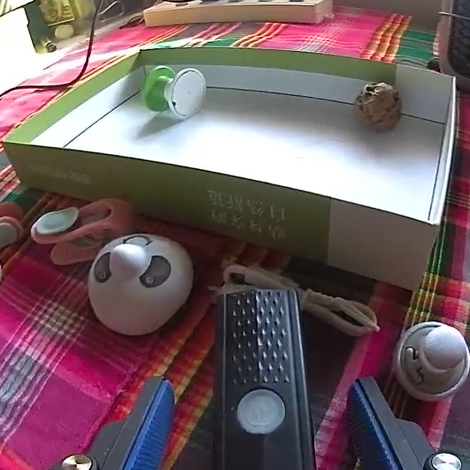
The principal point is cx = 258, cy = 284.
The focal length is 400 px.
**Hey, could you tell me where the round button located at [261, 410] sits relative to the gripper camera? Give me x, y, z in cm, with the axes defined as x right, y down, z forward.**
[0.1, 3.4, 10.5]

**Express the location of the brown pitted walnut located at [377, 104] relative to the camera as a 3D vector in cm, with the axes being x right, y down, z forward.**
[6.9, -10.2, 20.4]

